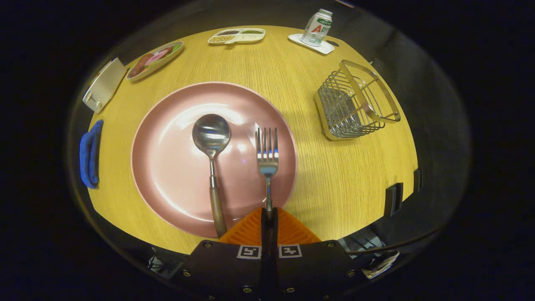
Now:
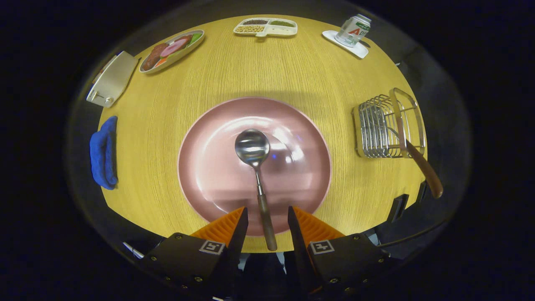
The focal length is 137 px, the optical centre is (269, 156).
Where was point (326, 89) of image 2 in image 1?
[286, 81]
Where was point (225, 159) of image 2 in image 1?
[183, 149]
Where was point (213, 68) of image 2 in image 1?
[185, 73]
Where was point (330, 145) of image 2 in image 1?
[293, 129]
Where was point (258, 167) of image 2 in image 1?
[215, 156]
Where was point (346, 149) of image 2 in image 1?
[312, 133]
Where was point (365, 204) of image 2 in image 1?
[349, 195]
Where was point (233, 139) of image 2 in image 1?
[191, 127]
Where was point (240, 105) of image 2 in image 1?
[199, 97]
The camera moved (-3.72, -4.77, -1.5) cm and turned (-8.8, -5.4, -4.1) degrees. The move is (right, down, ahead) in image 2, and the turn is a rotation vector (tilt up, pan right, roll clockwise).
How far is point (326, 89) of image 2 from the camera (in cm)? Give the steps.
Same point in image 1: (286, 81)
Lens distortion: too large to triangulate
Depth ~ 19.1 cm
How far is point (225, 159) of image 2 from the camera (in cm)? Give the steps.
Same point in image 1: (183, 149)
Lens distortion: too large to triangulate
Depth ~ 17.5 cm
